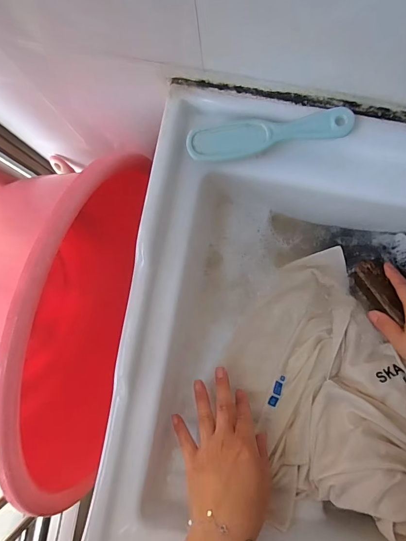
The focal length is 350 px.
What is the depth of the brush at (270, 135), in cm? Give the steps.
Edges: (187, 151), (354, 114)
Actual size across the view: about 17.2 cm
Size in pixels = sqrt((354 - 187)^2 + (151 - 114)^2) = 171 px
Depth = focal length * actual size / size in pixels = 350 * 17.2 / 171 = 35.2 cm
